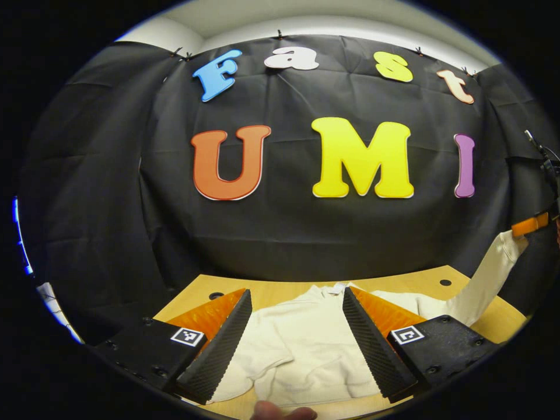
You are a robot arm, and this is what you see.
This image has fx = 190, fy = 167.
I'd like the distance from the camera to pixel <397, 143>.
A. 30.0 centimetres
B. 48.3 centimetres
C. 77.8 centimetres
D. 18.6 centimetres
B. 48.3 centimetres
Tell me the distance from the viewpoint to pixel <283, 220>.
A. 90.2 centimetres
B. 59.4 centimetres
B. 59.4 centimetres
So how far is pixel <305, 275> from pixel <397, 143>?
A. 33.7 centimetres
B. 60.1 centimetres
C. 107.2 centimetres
B. 60.1 centimetres
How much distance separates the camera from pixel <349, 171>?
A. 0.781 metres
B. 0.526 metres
B. 0.526 metres
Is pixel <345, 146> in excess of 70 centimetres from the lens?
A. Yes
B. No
B. No
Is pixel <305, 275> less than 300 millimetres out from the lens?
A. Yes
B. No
B. No
